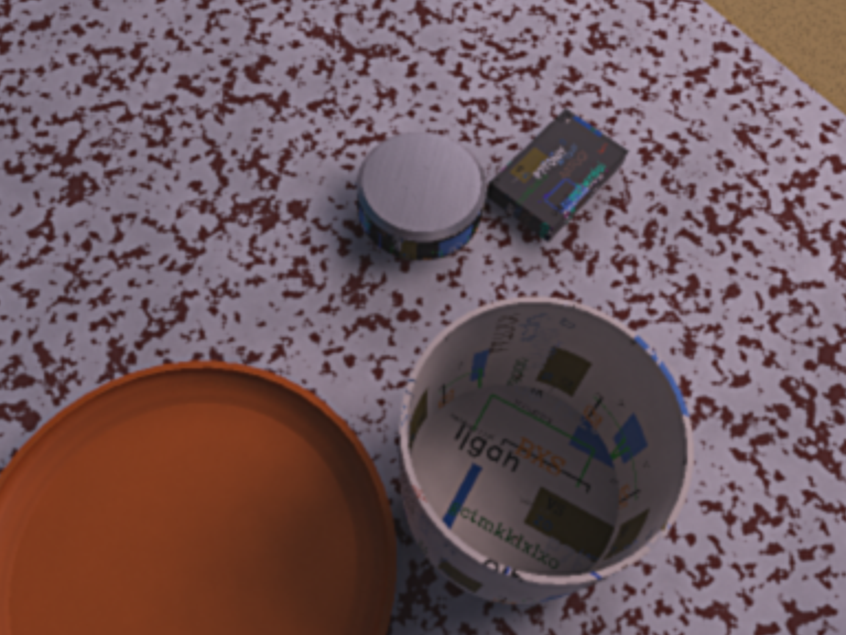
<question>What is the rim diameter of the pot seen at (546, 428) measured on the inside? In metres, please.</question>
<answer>0.13 metres</answer>
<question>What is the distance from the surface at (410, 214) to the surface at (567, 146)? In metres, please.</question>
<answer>0.13 metres</answer>
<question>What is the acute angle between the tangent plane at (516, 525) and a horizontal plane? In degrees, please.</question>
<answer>0°</answer>
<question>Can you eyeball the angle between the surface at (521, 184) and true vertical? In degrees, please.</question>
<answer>90°</answer>
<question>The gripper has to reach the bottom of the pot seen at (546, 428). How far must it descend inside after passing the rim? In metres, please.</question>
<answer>0.11 metres</answer>
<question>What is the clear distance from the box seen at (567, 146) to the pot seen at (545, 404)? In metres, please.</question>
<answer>0.10 metres</answer>
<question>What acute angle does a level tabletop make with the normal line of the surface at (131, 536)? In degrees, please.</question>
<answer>90°</answer>
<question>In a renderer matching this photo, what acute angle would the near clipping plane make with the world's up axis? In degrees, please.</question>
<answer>65°</answer>
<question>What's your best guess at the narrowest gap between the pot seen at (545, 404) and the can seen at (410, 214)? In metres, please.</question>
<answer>0.09 metres</answer>
